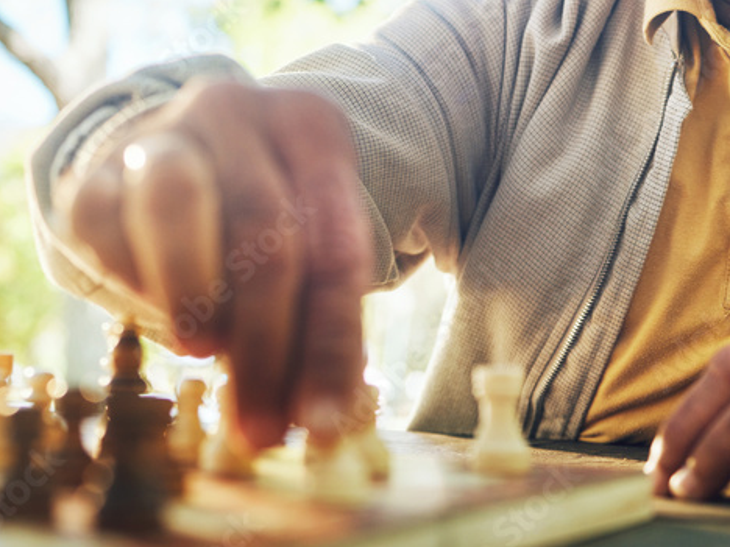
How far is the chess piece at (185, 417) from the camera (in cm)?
61.7
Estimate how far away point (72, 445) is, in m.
0.53
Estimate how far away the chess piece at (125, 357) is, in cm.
58.5
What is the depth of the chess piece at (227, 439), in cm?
54.8
